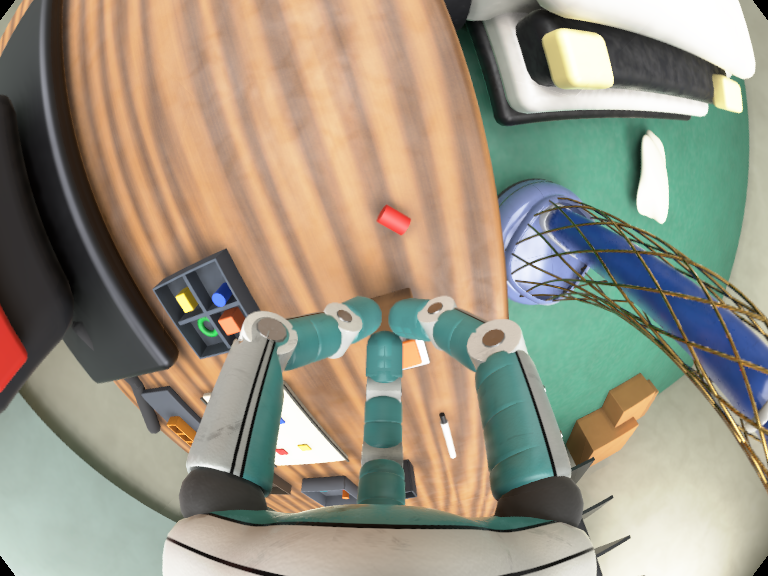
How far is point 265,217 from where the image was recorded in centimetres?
27.4

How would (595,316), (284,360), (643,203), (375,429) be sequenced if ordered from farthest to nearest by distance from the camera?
(595,316), (643,203), (375,429), (284,360)

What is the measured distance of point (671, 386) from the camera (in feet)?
7.71

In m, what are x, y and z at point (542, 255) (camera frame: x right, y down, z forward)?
(0.664, -0.136, 1.050)

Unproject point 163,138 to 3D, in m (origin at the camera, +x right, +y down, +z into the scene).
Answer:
(-0.246, -0.167, 0.215)

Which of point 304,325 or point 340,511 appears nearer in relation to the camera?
point 340,511

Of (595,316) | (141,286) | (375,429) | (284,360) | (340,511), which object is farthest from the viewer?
(595,316)

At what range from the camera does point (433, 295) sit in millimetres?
333

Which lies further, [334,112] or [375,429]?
[334,112]

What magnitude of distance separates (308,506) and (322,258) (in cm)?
87.8

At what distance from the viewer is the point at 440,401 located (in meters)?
0.44

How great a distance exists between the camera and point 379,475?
95mm

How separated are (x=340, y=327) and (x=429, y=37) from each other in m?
0.28

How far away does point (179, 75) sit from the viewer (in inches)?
7.19

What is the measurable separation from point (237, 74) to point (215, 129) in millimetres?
62

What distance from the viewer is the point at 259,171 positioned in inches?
9.84

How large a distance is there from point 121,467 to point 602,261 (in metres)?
2.35

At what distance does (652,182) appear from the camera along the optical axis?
919mm

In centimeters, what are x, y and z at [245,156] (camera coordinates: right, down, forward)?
(-14.0, -13.3, 24.1)

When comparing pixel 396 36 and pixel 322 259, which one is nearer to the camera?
pixel 396 36

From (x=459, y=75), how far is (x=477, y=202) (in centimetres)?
13.6

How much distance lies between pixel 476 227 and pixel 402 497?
27.0cm

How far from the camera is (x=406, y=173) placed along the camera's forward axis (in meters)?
0.26
